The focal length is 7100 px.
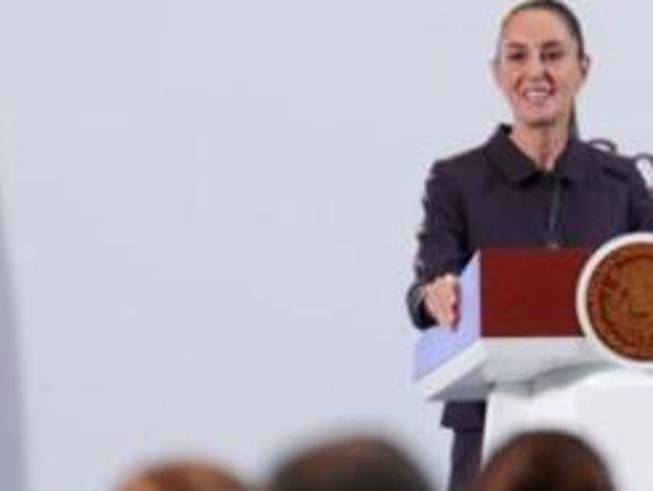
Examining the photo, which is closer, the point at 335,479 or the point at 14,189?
the point at 335,479

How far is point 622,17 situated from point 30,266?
172 centimetres

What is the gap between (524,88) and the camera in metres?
13.2

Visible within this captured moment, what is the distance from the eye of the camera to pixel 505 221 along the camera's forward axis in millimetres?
13332

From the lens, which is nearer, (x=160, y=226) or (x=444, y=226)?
(x=444, y=226)

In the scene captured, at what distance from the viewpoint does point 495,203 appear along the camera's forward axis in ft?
43.8

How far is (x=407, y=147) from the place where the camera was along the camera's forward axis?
17.0 metres

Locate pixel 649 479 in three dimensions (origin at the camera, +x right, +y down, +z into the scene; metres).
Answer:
(0.53, 0.38, 11.68)

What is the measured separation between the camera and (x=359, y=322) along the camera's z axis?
1695cm

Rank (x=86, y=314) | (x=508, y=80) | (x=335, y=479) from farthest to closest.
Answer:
(x=86, y=314) → (x=508, y=80) → (x=335, y=479)

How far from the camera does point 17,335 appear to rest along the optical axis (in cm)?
1658

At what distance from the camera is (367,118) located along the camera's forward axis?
672 inches

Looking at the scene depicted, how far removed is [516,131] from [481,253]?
1430 mm

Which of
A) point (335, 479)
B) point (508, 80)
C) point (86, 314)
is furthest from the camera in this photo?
point (86, 314)

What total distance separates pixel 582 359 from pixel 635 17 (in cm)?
544

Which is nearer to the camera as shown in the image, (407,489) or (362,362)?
(407,489)

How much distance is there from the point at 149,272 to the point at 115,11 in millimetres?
619

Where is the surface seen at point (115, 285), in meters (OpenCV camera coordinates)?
(-0.50, 0.09, 16.69)

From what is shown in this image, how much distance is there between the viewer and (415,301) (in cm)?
1285

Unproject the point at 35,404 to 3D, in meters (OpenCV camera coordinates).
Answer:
(-0.68, 0.37, 16.56)

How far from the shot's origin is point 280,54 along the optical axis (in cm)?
1700

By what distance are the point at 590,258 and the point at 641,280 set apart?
11 centimetres

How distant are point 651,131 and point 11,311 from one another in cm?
175
